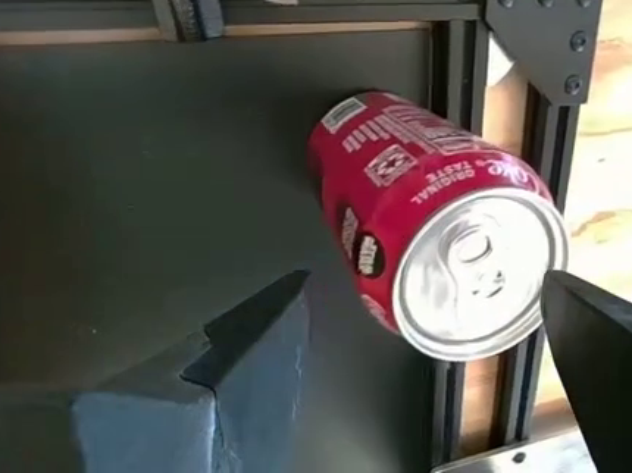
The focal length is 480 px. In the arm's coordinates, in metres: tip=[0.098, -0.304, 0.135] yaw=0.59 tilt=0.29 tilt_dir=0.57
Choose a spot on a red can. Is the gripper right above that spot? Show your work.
Red can: at (444, 221)
Spot straight below the gripper: (407, 266)
Error right in the image ≈ 0.010 m
Error up in the image ≈ 0.011 m
Image right, in the arm's axes = (cos(yaw), sin(yaw)) = (cos(0.59), sin(0.59)) = (0.831, 0.556)
Image up, in the arm's axes = (-sin(yaw), cos(yaw)) = (-0.556, 0.831)
Move = error right × image right + error up × image up = 0.010 × (0.831, 0.556) + 0.011 × (-0.556, 0.831) = (0.002, 0.015) m
Target = tip + move = (0.098, -0.304) + (0.002, 0.015) = (0.100, -0.289) m
Length of the move = √(0.002² + 0.015²) = 0.015 m
Lined up (within 0.02 m)? 0.015 < 0.02, so yes
